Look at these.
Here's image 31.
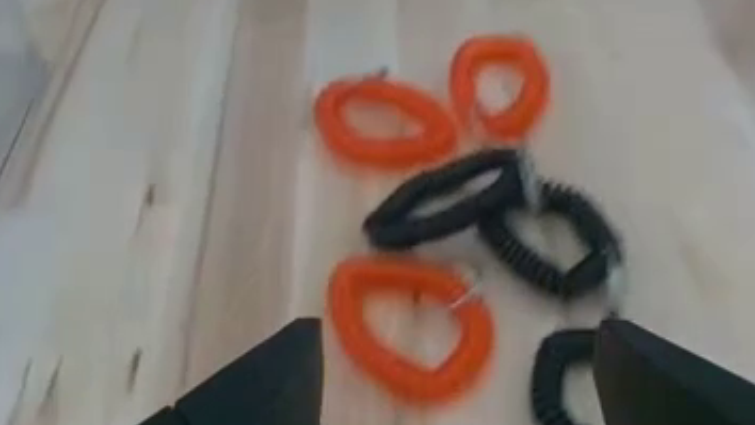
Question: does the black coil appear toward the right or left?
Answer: Right.

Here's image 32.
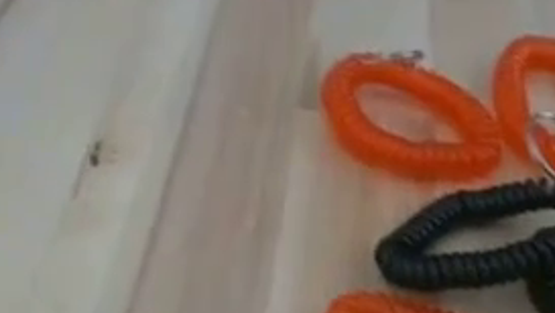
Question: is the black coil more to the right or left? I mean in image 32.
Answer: Right.

